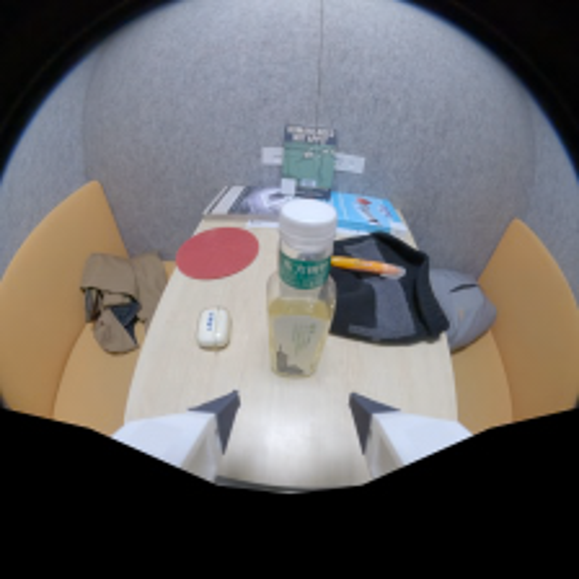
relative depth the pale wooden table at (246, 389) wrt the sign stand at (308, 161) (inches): -10.8
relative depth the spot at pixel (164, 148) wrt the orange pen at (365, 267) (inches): 7.0
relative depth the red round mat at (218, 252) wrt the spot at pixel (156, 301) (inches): -8.9
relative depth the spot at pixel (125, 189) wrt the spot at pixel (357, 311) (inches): 12.9
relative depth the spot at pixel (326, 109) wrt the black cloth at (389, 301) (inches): 5.1
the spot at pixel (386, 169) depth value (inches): 21.5
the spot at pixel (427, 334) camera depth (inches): 11.3
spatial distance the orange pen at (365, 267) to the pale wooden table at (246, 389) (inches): 10.0
